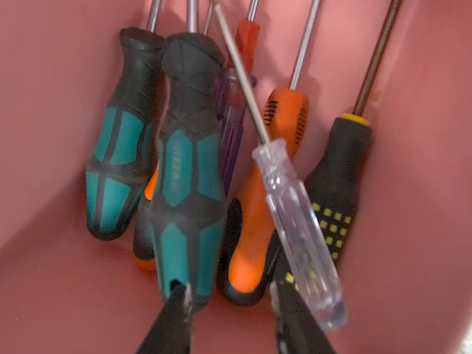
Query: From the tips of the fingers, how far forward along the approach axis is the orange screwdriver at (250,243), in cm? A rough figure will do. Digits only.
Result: 4
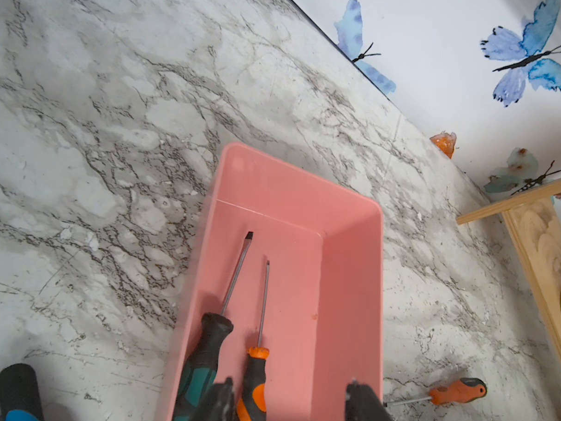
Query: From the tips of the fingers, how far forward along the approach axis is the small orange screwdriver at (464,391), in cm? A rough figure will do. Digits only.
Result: 18
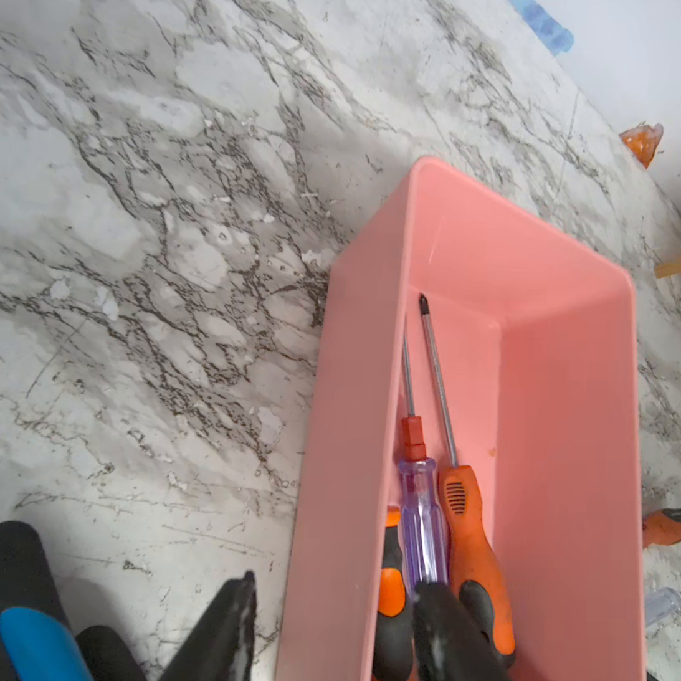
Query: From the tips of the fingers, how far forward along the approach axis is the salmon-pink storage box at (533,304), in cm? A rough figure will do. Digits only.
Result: 16
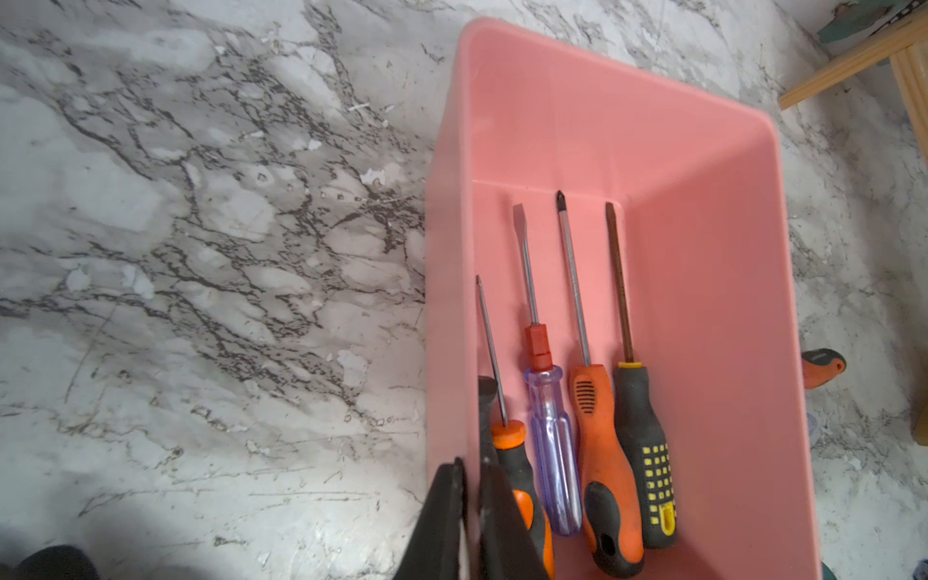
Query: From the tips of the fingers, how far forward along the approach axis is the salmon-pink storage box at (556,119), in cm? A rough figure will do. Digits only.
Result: 10
